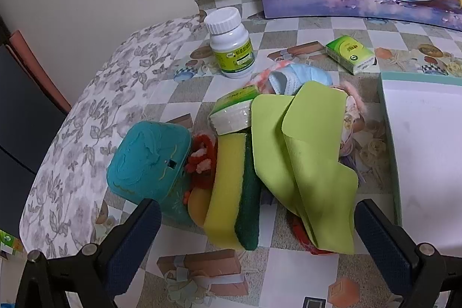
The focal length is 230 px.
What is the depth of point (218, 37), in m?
0.29
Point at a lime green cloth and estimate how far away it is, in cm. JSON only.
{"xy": [297, 133], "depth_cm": 17.3}
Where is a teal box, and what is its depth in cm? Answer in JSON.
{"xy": [146, 167], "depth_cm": 17.7}
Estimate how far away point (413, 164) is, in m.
0.21
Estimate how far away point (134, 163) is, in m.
0.18
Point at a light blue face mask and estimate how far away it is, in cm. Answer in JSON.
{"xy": [287, 79], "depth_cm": 20.6}
